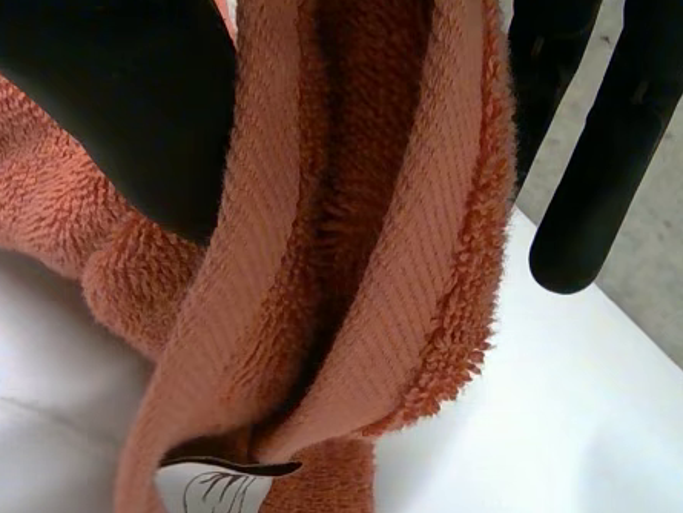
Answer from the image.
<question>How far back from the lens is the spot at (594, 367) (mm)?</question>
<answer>407 millimeters</answer>
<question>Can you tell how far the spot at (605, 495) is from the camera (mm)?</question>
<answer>292 millimeters</answer>
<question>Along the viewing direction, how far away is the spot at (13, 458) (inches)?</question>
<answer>5.8 inches</answer>
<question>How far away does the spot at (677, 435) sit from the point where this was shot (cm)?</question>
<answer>40.4 centimeters</answer>
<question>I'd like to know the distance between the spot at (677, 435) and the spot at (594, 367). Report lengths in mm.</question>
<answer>76 millimeters</answer>
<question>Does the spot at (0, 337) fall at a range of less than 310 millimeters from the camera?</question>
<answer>Yep</answer>
